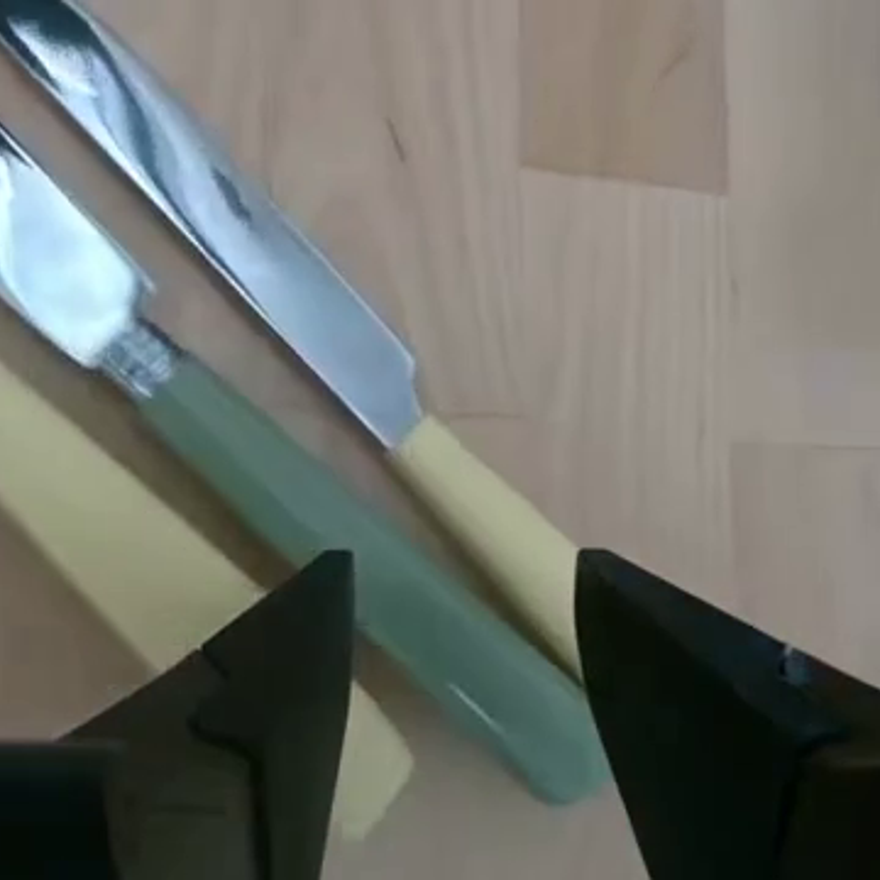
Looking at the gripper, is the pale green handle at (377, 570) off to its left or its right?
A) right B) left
B) left
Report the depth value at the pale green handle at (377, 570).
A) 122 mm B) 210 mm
A) 122 mm
